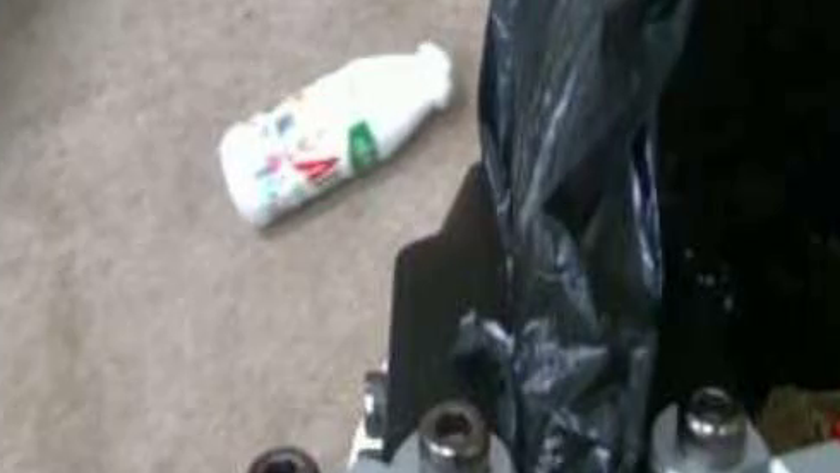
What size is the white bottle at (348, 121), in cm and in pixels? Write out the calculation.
Physical size ≈ 15.2 cm
Opposite edges: (224, 189), (453, 65)
Size in the image = √((453 − 224)² + (189 − 65)²) = 260 px
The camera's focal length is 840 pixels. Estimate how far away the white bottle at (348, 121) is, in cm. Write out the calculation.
Depth = focal length × physical size ÷ size in the image = 840 × 15.2 ÷ 260 = 49.1 cm
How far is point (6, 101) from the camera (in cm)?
63.4
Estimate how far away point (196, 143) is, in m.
0.58
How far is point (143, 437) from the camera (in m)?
0.49
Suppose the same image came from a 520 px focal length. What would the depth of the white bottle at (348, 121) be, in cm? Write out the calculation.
Depth = focal length × physical size ÷ size in the image = 520 × 15.2 ÷ 260 = 30.4 cm
